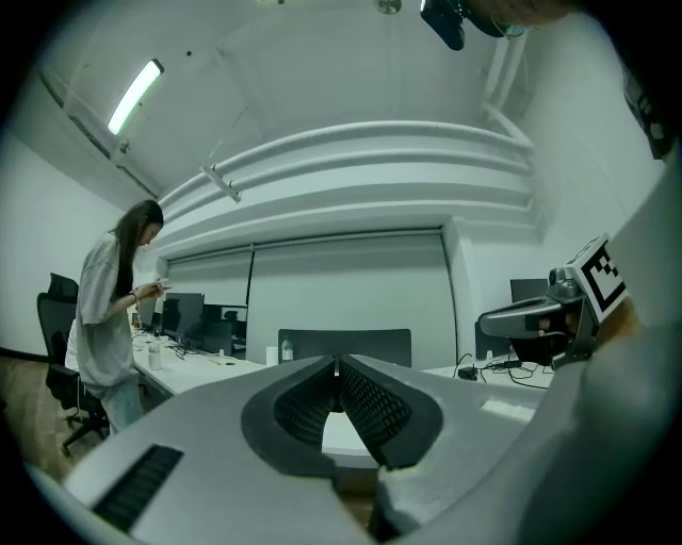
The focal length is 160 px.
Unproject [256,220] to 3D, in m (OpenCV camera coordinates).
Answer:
(-0.776, -0.492, 1.339)

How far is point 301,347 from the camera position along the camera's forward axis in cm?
91.0

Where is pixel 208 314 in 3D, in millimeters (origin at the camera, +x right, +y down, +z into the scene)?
(-1389, 421, 1386)

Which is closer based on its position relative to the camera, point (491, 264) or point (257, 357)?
point (491, 264)

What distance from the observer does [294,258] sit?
1383mm

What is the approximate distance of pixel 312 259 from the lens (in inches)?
53.15

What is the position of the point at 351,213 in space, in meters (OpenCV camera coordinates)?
(0.075, -0.465, 1.180)

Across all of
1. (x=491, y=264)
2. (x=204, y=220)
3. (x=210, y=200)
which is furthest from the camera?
(x=204, y=220)

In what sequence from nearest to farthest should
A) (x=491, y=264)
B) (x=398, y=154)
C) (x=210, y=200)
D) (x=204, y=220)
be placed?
(x=398, y=154)
(x=491, y=264)
(x=210, y=200)
(x=204, y=220)

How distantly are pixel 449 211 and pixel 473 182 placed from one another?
0.35 meters

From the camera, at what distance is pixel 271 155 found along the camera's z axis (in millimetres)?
826

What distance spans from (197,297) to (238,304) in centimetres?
44.0

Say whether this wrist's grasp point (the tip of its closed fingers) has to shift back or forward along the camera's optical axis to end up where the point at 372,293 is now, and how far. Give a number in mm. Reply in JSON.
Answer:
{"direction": "forward", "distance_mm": 1083}

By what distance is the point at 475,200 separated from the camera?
108.4cm

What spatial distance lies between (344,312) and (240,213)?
1287 millimetres

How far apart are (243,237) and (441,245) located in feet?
5.79

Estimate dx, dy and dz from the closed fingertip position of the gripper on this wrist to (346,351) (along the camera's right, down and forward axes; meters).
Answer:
(0.024, 0.390, 0.760)

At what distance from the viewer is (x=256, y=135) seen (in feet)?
4.91

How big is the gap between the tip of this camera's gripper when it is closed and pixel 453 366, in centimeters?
101.6

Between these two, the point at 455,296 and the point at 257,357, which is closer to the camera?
the point at 455,296

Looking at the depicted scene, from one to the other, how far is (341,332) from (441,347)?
75.9 centimetres

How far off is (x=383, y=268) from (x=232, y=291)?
4.643 feet

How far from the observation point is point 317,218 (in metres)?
1.22

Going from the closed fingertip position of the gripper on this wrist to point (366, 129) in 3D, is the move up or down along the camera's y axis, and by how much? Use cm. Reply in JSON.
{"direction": "up", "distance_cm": 84.9}

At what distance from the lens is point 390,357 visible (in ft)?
2.71

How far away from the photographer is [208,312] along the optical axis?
4.569ft

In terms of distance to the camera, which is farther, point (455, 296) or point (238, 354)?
point (238, 354)
